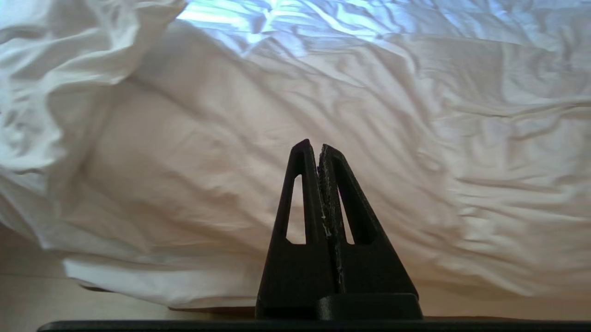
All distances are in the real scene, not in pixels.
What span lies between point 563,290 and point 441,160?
0.631ft

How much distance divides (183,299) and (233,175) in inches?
10.87

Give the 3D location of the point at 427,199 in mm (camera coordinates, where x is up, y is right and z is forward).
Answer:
(-34, 150, 343)

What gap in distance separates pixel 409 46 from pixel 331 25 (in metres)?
0.210

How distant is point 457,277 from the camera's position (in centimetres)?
36.8

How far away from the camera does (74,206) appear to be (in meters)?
0.383

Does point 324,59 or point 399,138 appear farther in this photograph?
point 324,59

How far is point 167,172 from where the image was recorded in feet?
1.156

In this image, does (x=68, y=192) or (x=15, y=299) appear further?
(x=15, y=299)

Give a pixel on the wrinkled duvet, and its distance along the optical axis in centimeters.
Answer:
(369,115), 39.3 centimeters

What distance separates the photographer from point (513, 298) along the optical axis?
17.04 inches

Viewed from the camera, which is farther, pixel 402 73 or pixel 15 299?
pixel 15 299

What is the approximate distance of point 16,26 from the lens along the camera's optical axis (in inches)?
14.49

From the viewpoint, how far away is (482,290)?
432 mm

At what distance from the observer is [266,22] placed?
68.8cm

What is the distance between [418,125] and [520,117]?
5.30 inches

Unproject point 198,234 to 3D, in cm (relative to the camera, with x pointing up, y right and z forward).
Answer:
(-8.2, -12.4, 38.6)

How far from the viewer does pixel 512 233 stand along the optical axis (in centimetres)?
32.1
